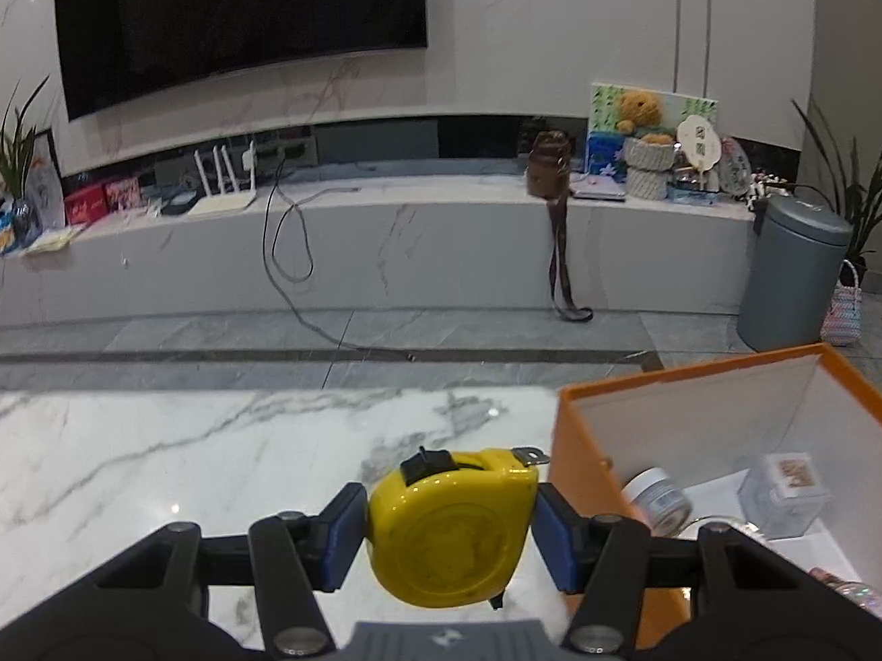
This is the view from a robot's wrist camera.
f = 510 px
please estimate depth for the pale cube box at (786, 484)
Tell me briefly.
10.5 in or so.
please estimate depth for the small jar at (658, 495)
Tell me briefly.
11.0 in or so.
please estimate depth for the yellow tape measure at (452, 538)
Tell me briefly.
4.9 in or so.
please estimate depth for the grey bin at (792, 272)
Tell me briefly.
39.4 in or so.
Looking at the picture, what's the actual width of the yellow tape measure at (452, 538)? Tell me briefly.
Just about 1.7 in.
